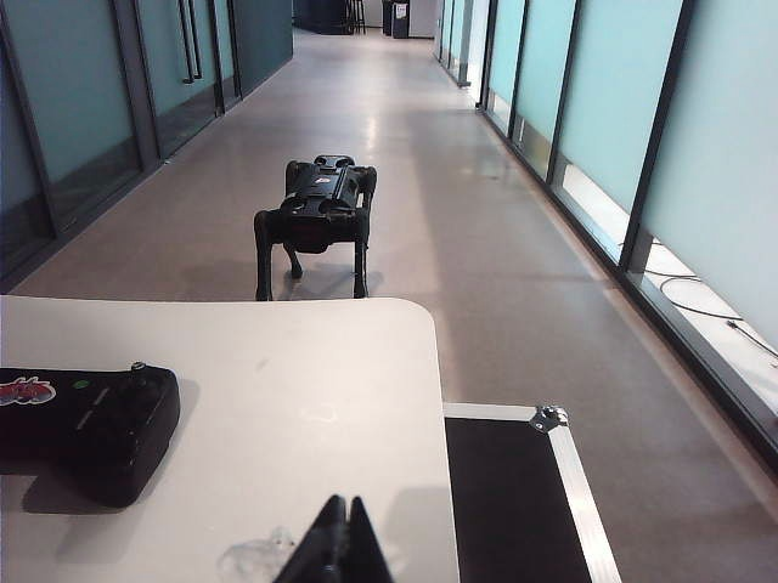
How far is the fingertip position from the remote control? 36.0 centimetres.
